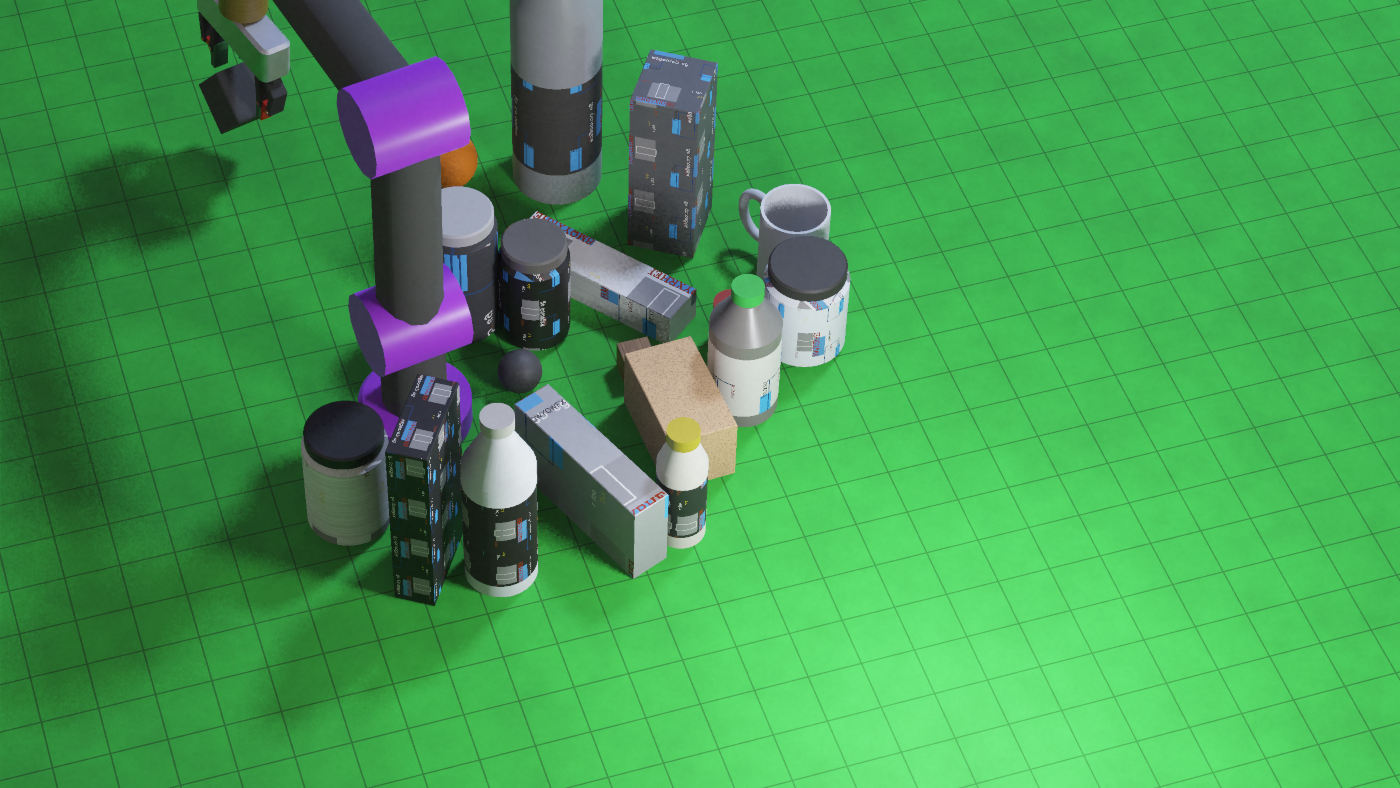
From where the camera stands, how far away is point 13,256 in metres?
3.20

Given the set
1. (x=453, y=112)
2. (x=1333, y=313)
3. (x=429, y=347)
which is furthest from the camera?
(x=1333, y=313)

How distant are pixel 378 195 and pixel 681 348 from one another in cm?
37.0

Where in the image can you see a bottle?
(684, 482)

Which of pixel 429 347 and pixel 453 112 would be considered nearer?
pixel 453 112

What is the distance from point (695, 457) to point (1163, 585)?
439mm

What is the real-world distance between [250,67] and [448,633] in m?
0.60

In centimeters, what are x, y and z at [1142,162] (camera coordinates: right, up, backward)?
(44.3, 23.2, -332.5)

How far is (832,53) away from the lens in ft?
11.21

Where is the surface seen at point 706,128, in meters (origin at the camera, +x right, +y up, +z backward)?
(0.006, 0.250, -3.135)

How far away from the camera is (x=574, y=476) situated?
294.8cm

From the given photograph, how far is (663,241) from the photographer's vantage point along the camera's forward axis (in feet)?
10.54

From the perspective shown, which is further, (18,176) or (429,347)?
(18,176)

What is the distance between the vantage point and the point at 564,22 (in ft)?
10.13

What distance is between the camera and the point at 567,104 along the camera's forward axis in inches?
124.55

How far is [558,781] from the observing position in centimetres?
281.1

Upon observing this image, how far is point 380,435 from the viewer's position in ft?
9.52

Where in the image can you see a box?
[594,482]

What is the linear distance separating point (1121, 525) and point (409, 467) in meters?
0.67
